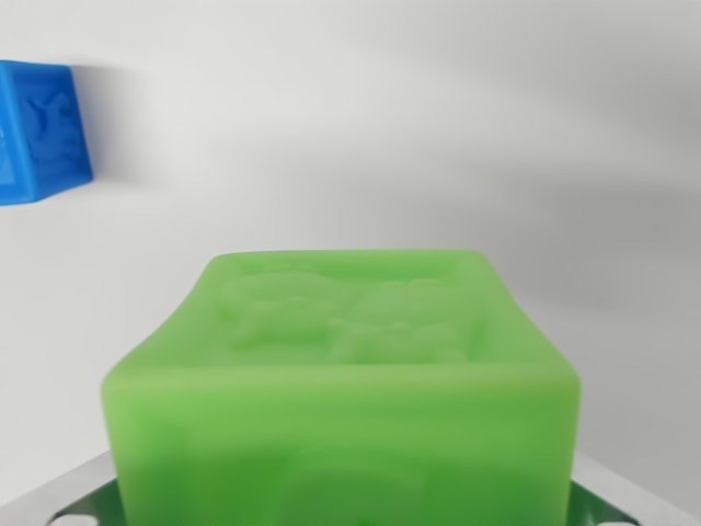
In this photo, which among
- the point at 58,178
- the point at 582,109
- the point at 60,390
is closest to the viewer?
the point at 58,178

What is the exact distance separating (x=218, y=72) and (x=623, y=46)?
18.4 centimetres

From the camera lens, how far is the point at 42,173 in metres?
0.226

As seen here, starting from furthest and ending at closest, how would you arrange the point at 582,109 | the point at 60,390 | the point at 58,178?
the point at 60,390, the point at 582,109, the point at 58,178

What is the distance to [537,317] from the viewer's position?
0.287 metres

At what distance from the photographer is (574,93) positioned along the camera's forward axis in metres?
0.257

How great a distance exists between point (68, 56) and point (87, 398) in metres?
0.174

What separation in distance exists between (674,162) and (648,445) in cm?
15.4

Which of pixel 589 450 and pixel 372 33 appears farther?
pixel 589 450

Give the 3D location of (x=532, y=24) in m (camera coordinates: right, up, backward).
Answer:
(0.077, 0.107, -0.249)

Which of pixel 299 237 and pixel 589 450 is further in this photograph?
pixel 589 450

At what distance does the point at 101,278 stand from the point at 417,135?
0.570 ft

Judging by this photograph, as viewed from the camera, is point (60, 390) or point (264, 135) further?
point (60, 390)

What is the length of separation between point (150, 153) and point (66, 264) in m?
0.073

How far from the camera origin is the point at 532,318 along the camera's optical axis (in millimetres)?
288

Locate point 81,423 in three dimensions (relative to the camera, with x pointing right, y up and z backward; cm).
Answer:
(-15.2, -8.7, -30.5)

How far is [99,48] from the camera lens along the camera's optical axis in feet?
0.831

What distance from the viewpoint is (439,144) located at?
0.865 feet

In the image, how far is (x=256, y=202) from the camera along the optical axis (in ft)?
0.891

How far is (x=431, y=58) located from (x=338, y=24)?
44 mm

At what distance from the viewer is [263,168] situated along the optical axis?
0.267 metres

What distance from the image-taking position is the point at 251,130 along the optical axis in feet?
0.861

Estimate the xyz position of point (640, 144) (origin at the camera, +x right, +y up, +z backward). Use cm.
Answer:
(13.2, 5.7, -26.3)
